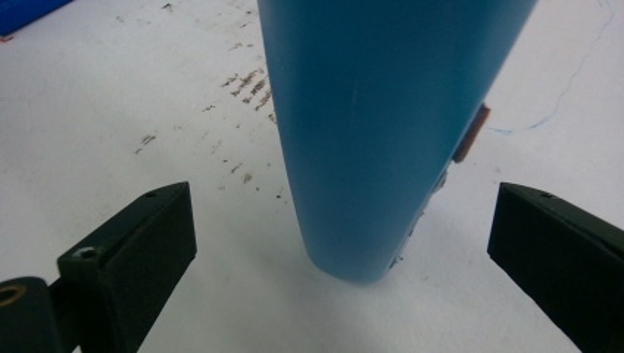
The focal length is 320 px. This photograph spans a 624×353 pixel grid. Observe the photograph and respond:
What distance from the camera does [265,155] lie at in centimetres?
19.4

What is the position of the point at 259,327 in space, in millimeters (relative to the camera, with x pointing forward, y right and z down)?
(148, -24, 70)

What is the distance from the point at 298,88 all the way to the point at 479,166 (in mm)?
155

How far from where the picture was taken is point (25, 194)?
191 millimetres

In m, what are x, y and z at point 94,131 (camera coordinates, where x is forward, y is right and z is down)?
(0.212, -0.144, -0.030)

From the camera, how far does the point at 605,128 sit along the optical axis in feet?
0.617

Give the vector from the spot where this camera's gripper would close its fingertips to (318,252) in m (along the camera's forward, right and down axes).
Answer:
(0.019, -0.006, 0.025)

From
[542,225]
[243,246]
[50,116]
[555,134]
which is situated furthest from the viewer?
[50,116]

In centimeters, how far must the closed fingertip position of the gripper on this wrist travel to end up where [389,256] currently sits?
3.2

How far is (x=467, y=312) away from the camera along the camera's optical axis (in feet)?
0.477

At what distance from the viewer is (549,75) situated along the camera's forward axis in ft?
0.691

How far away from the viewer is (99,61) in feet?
0.808

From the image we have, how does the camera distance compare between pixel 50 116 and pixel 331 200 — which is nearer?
pixel 331 200

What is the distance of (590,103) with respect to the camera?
198mm

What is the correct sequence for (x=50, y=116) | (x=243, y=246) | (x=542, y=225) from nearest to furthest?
1. (x=542, y=225)
2. (x=243, y=246)
3. (x=50, y=116)

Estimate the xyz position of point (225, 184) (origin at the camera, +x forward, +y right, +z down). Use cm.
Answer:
(18.6, -5.0, 0.5)

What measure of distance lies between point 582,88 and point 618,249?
7.68 inches

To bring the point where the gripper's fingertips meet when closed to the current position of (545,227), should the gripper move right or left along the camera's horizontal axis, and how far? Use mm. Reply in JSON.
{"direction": "right", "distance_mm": 47}

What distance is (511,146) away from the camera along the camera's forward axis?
0.611ft

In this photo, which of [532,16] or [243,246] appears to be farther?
[532,16]

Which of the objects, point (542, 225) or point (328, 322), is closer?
point (542, 225)

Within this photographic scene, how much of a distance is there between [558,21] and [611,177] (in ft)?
0.435

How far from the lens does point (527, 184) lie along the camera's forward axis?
0.571 feet

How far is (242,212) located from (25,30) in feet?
0.880

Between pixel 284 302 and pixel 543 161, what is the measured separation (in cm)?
16.3

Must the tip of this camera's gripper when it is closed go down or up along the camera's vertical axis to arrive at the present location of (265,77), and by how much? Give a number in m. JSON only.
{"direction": "up", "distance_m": 0.076}

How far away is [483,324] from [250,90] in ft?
0.623
